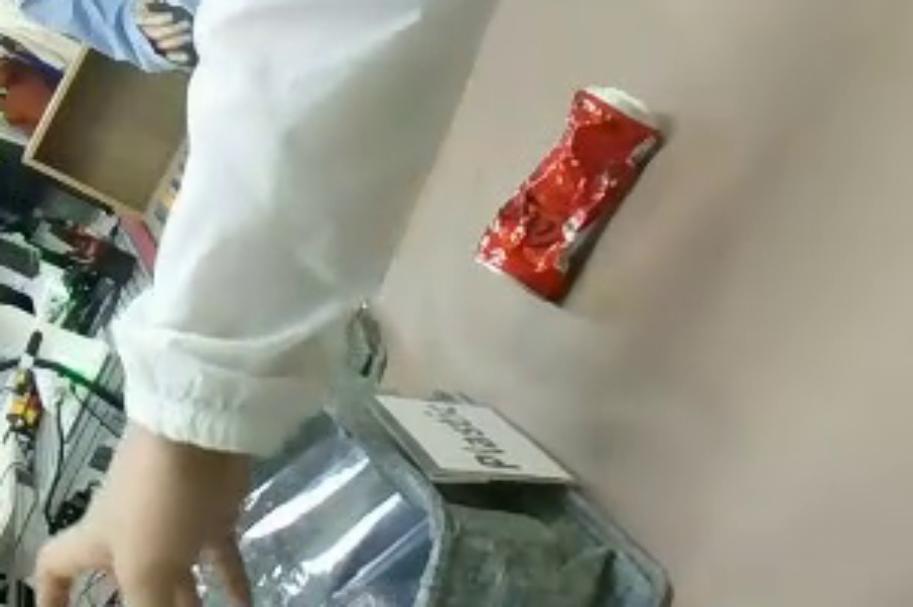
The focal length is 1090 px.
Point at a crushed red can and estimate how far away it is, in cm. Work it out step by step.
Pixel: (539, 237)
Edges: (515, 278), (631, 97)
Size in the image = sqrt((631 - 515)^2 + (278 - 97)^2) = 215 px
True size: about 12.1 cm
Distance from the camera = focal length * true size / size in the image = 1090 * 12.1 / 215 = 61.3 cm
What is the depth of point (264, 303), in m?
0.417
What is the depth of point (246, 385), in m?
0.426
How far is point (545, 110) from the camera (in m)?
0.736
